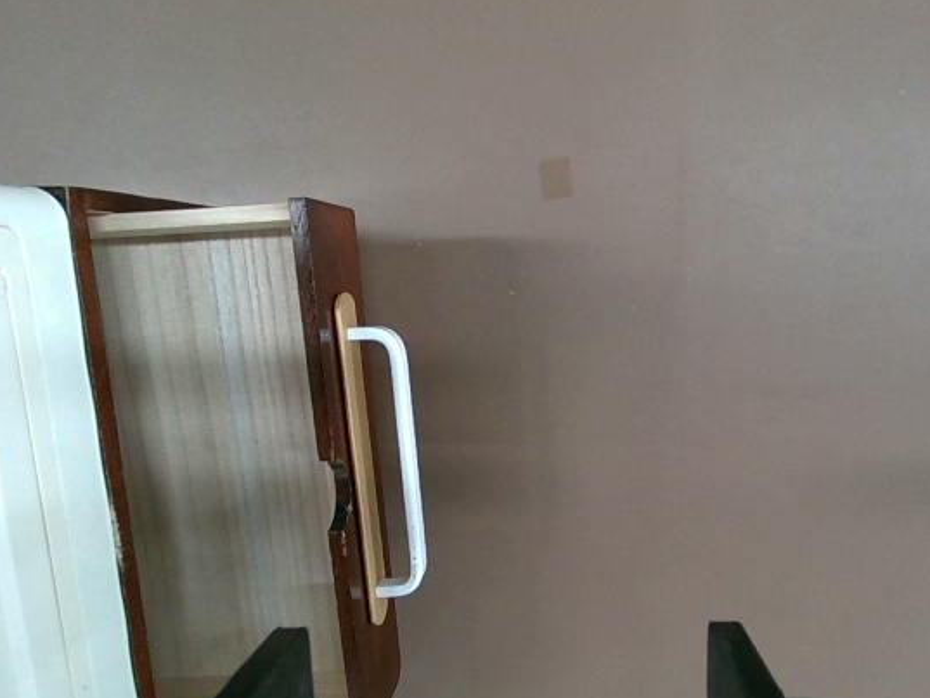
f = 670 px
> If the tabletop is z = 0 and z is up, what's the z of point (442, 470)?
It's 0.0 centimeters up.
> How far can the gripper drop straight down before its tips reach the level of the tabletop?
The tips are 37.8 centimeters up.
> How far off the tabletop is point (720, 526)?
Its height is 0.0 centimeters.
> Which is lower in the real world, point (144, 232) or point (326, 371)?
Point (144, 232) is lower.
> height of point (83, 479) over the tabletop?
It's 21.6 centimeters up.
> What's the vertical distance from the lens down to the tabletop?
It's 52.6 centimeters up.
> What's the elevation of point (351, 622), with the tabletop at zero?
It's 18.2 centimeters up.
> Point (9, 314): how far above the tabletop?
It's 24.0 centimeters up.
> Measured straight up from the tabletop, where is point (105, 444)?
Its height is 19.9 centimeters.
